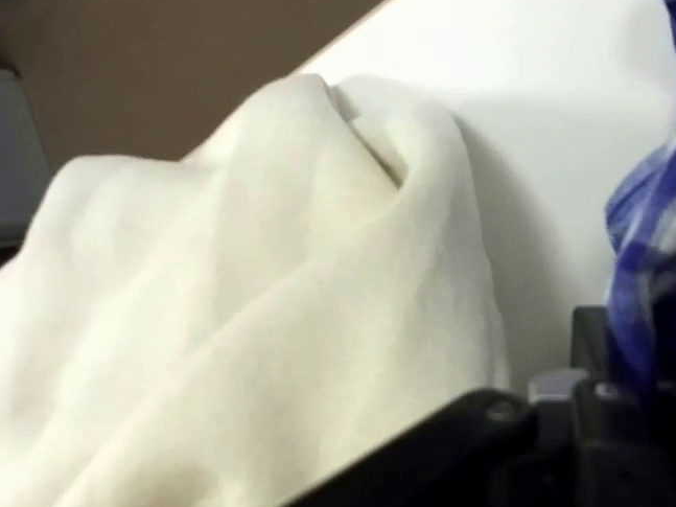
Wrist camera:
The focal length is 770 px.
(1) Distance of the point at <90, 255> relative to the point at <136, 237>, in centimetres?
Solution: About 1.9 cm.
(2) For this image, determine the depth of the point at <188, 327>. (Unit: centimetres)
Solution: About 24.5 cm.
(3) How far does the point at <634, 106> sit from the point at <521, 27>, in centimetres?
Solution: About 5.2 cm.
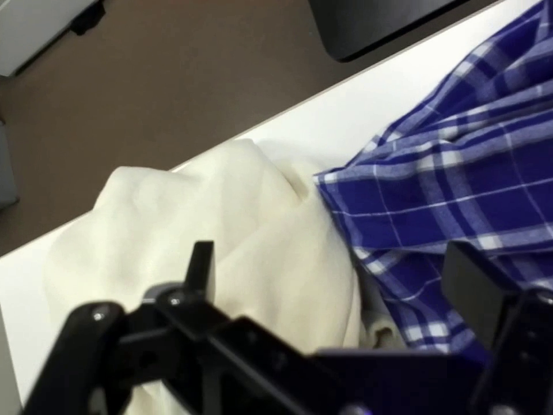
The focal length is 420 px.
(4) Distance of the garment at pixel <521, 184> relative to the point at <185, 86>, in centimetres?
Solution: About 154.8 cm.
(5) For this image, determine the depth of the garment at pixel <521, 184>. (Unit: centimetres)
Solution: About 25.0 cm.
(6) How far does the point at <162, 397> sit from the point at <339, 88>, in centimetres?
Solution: About 26.8 cm.
